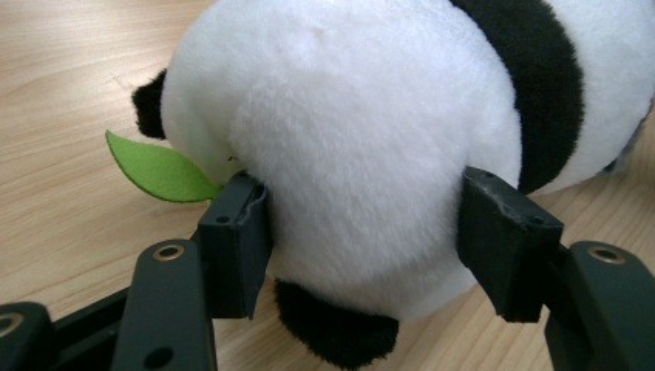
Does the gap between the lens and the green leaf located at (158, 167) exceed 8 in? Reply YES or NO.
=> NO
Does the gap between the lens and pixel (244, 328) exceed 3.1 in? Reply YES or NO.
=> YES
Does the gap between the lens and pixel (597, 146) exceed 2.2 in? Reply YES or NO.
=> YES
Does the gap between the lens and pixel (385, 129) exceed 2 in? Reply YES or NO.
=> YES
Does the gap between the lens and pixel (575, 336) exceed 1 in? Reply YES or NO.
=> YES
